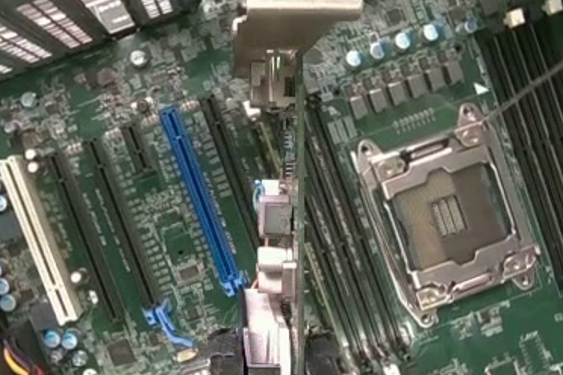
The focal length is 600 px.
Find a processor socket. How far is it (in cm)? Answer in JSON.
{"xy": [451, 224], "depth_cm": 30.5}
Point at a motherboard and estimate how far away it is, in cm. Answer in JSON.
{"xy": [135, 150], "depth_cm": 29.0}
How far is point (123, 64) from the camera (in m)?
0.30
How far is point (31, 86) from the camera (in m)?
0.30
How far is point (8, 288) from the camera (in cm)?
29.7
